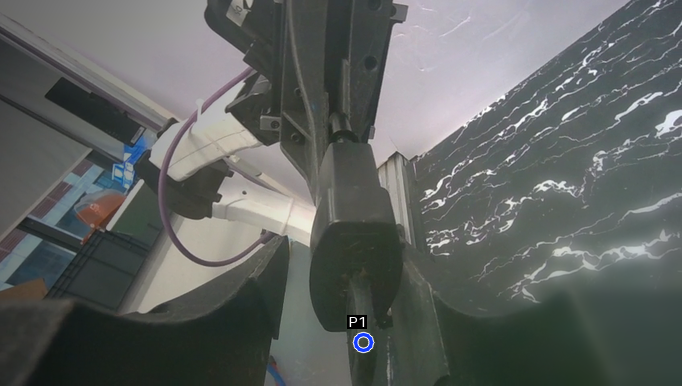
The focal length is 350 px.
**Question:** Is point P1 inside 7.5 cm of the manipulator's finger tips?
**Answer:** yes

